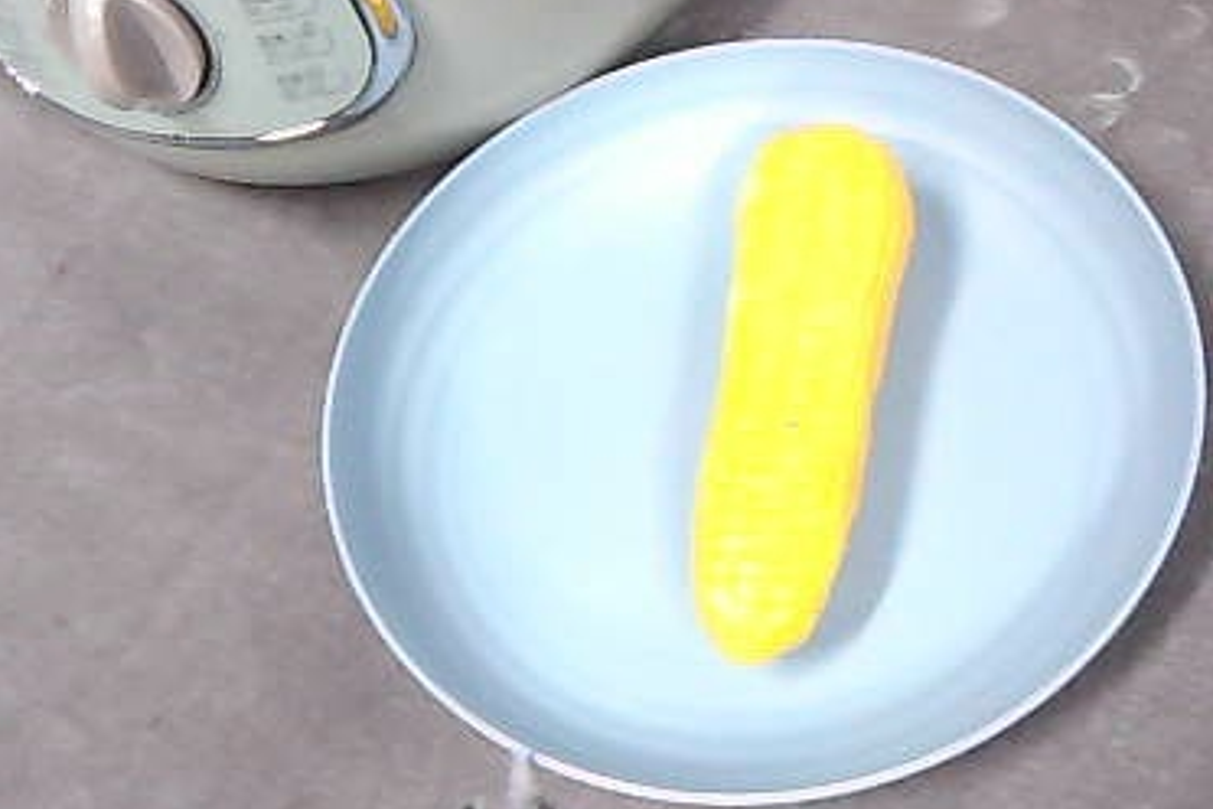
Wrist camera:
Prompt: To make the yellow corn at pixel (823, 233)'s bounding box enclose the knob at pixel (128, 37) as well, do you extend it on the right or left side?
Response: left

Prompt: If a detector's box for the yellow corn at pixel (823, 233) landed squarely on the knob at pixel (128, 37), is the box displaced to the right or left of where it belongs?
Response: left

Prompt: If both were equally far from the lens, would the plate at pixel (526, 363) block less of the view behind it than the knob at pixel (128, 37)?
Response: no

